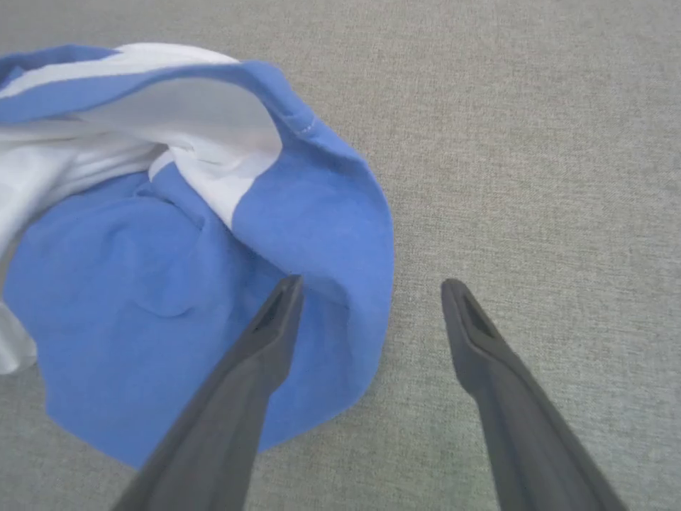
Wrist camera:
1. What distance is there between the garment at x=175, y=270 and the spot at x=666, y=175? Answer in a sentence.
The spot at x=666, y=175 lies at a distance from the garment at x=175, y=270 of about 21.6 cm.
2. Is the garment at x=175, y=270 nearer the camera than the spot at x=16, y=422, or is it the reverse? Answer in a sentence.
Of the garment at x=175, y=270 and the spot at x=16, y=422, the one in front from the camera's view is the garment at x=175, y=270.
3. The spot at x=202, y=419 — depth? Answer in a sentence.
Measured from the camera, the spot at x=202, y=419 is 6.3 cm away.
4. Looking at this photo, what's the depth of the spot at x=563, y=316? Answer in a sentence.
Measured from the camera, the spot at x=563, y=316 is 13.6 cm away.
5. I need the actual distance from the spot at x=202, y=419 to the spot at x=154, y=145, not the on-screen one. Answer in a sentence.
Measured in 3D, the distance from the spot at x=202, y=419 to the spot at x=154, y=145 is 11.9 cm.
6. In this image, which is closer: the spot at x=666, y=175 or the spot at x=373, y=202? Answer in a sentence.
Of the spot at x=666, y=175 and the spot at x=373, y=202, the lower depth value goes to the spot at x=373, y=202.
7. So how far away from us is the spot at x=57, y=199 in this picture? Answer in a sentence.
In this image, the depth of the spot at x=57, y=199 is roughly 14.6 cm.
8. Report the point-to-point distance between the spot at x=373, y=202 and the spot at x=16, y=422. Answer in a sentence.
A straight line from the spot at x=373, y=202 to the spot at x=16, y=422 would be 18.6 cm long.
